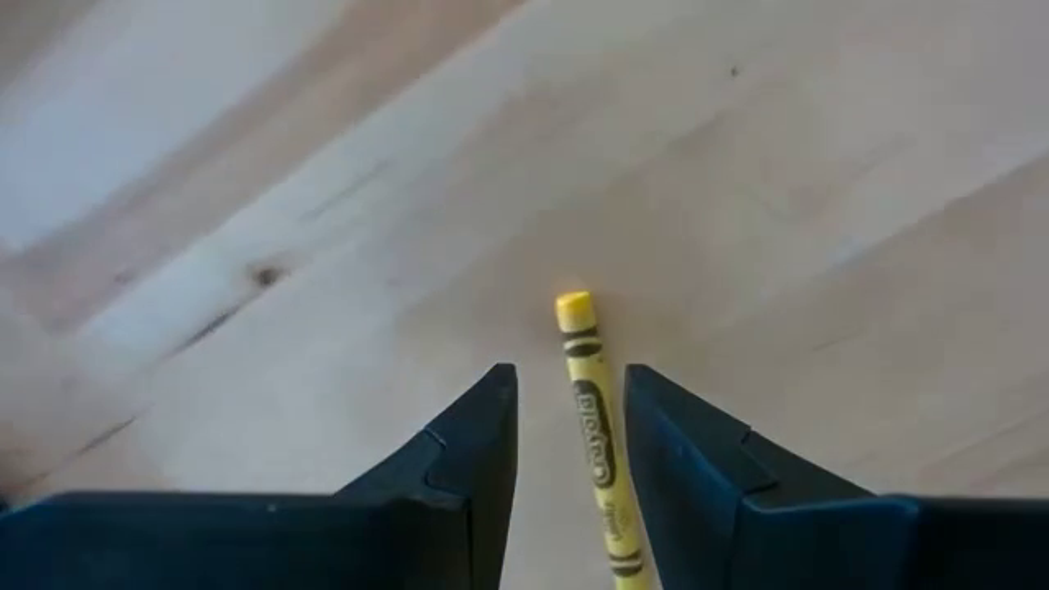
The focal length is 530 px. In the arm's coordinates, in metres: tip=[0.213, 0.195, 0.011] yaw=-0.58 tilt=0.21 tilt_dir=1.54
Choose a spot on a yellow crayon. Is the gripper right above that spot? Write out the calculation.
Yellow crayon: pixel (577, 318)
Going straight down, the gripper lands at: (578, 362)
Error right in the image ≈ 0.000 m
Error up in the image ≈ 0.011 m
Image right, in the arm's axes = (cos(yaw), sin(yaw)) = (cos(-0.58), sin(-0.58)) = (0.836, -0.548)
Image up, in the arm's axes = (-sin(yaw), cos(yaw)) = (0.548, 0.836)
Move = error right × image right + error up × image up = 0.000 × (0.836, -0.548) + 0.011 × (0.548, 0.836) = (0.006, 0.009) m
Goal = tip + move = (0.213, 0.195) + (0.006, 0.009) = (0.219, 0.204) m
Distance to move = √(0.006² + 0.009²) = 0.011 m
Lined up (within 0.02 m)? 0.011 < 0.02, so yes
